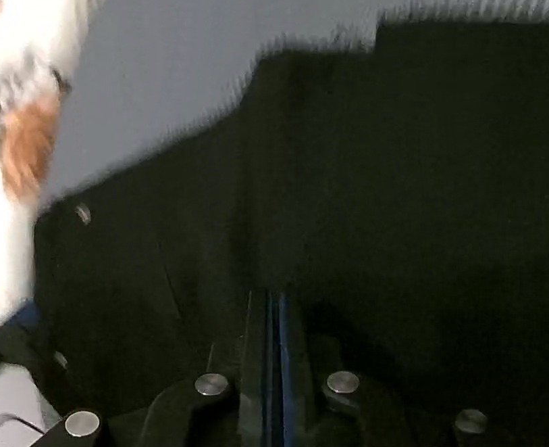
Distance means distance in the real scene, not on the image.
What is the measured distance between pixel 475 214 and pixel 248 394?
0.085 meters

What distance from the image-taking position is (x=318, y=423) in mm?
74

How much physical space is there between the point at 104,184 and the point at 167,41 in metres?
0.141

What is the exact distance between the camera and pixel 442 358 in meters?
0.117

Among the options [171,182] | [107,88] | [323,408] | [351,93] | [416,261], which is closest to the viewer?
[323,408]

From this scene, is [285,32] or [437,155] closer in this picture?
[437,155]

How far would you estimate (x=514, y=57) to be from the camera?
114 millimetres

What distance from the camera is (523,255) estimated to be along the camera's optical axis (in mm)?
106

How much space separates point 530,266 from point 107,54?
508 mm

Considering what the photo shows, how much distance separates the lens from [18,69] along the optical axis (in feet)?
1.831

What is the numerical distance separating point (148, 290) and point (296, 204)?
0.101 meters

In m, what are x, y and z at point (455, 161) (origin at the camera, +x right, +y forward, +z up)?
(0.059, 0.125, 0.019)

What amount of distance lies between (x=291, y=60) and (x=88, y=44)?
0.508 meters

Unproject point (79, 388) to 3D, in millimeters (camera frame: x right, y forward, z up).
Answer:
(-118, 222, -103)

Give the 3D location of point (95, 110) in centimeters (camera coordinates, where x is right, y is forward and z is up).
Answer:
(-20.8, 44.2, 12.8)

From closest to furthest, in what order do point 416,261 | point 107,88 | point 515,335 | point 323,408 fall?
1. point 323,408
2. point 515,335
3. point 416,261
4. point 107,88

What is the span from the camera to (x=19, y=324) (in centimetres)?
20.0

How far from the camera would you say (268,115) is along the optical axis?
0.610 feet

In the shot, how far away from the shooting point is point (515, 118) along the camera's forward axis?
113 mm

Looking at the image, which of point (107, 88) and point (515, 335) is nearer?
point (515, 335)

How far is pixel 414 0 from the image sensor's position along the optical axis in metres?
0.154

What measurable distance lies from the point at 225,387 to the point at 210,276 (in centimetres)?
10.9

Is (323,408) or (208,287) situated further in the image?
(208,287)
